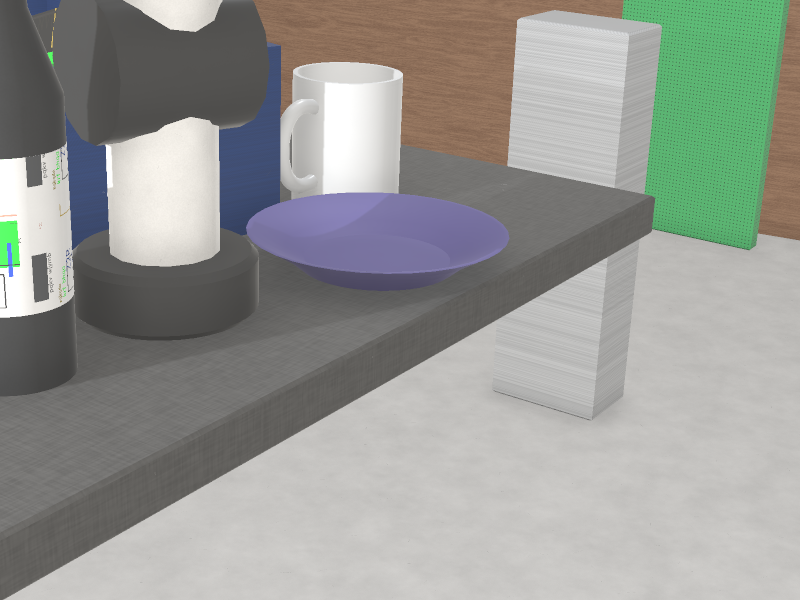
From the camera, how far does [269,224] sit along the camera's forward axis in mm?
846

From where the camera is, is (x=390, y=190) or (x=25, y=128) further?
(x=390, y=190)

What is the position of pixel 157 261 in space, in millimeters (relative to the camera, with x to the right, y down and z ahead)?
(-127, -20, 714)

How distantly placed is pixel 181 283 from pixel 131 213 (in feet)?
0.152

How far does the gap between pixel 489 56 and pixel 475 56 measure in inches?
1.54

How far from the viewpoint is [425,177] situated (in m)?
1.026

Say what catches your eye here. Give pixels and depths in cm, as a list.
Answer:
- plate [377, 238]: 87.1 cm

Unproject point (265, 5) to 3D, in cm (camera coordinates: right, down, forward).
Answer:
(-37.1, -81.3, 375.3)

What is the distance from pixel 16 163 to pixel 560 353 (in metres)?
1.769

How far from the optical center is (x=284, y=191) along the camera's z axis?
97.7cm

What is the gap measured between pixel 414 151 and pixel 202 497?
105.8cm

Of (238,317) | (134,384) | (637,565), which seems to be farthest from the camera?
(637,565)

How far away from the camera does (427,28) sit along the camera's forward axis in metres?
3.564

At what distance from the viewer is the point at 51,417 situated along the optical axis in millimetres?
622

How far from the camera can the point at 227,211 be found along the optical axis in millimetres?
866

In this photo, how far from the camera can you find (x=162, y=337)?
2.321 ft

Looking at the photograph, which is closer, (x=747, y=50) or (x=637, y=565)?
(x=637, y=565)

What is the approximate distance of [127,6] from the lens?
2.177 ft
